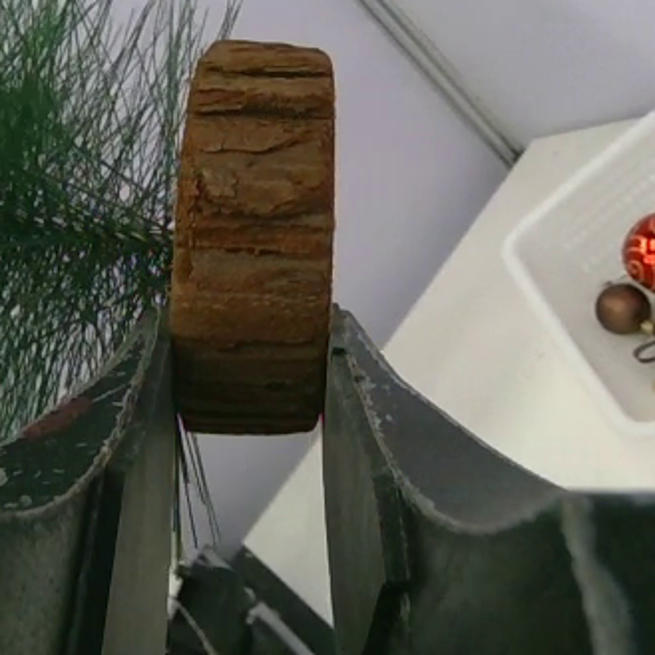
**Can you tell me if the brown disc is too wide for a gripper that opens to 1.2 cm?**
Yes

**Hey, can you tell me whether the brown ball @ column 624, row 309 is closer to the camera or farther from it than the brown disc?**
Farther

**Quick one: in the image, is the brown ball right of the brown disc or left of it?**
Right

